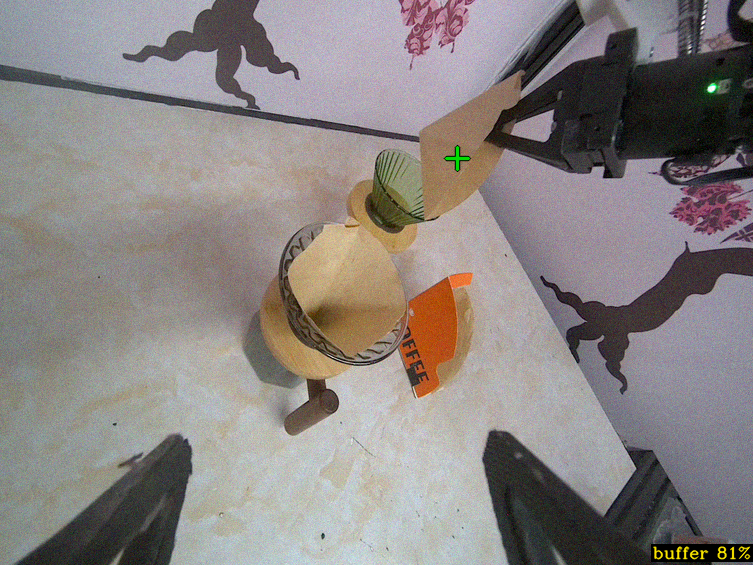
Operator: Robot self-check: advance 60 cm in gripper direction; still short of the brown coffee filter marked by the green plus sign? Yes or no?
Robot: no
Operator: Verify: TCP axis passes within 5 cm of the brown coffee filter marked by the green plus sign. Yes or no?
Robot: no
